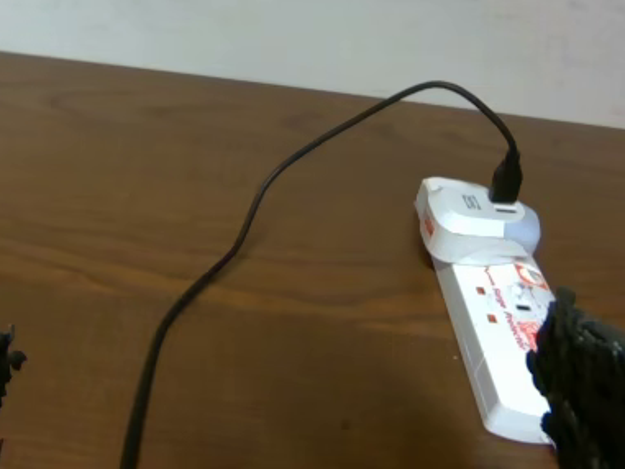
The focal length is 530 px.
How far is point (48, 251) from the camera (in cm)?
34.8
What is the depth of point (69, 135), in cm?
47.4
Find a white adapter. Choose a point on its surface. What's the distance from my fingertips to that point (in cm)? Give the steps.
Where the fingertips would meet: at (254, 366), depth ≈ 9.5 cm
White adapter: at (481, 236), depth ≈ 32.4 cm
Forward = object depth - fingertip depth = 32.4 - 9.5 = 22.9 cm
Right of the fingertips ≈ 13.8 cm
Down from the fingertips ≈ 0.5 cm
Straight-line distance = √(forward² + right² + down²) = √(22.9² + 13.8² + 0.5²) = 26.7 cm
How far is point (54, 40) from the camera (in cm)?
61.1
